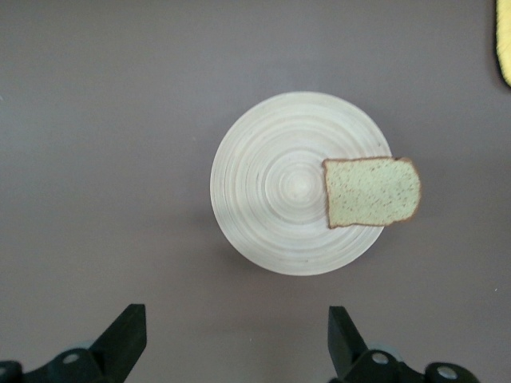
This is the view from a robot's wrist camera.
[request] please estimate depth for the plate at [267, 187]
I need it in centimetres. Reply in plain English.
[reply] The plate at [267, 187] appears at a camera distance of 52.6 cm.
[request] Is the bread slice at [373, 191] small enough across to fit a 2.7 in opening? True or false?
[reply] false
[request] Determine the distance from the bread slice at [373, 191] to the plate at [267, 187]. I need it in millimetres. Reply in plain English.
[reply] Straight-line distance, the bread slice at [373, 191] to the plate at [267, 187]: 170 mm.
